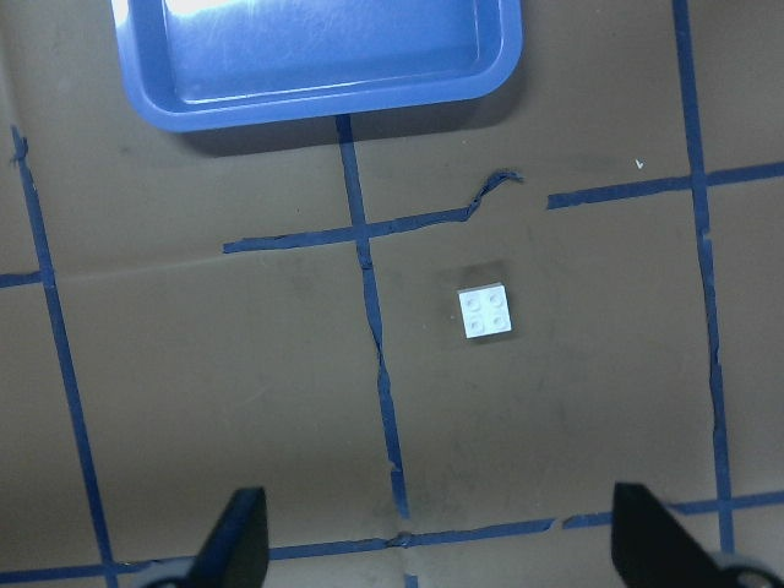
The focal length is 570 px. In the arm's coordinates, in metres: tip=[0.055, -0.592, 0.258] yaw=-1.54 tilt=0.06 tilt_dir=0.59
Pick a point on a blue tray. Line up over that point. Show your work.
Blue tray: pixel (208, 64)
Going straight down, the gripper lands at: (423, 350)
Gap right in the image ≈ -0.149 m
Gap up in the image ≈ 0.210 m
Image right, in the arm's axes = (cos(yaw), sin(yaw)) = (cos(-1.54), sin(-1.54)) = (0.031, -1.000)
Image up, in the arm's axes = (-sin(yaw), cos(yaw)) = (1.000, 0.031)
Move = gap right × image right + gap up × image up = -0.149 × (0.031, -1.000) + 0.210 × (1.000, 0.031) = (0.205, 0.156) m
New position = tip + move = (0.055, -0.592) + (0.205, 0.156) = (0.260, -0.436) m
Distance to move = √(0.205² + 0.156²) = 0.258 m
Lined up to begin with (within 0.02 m)? 0.258 ≥ 0.02, so no
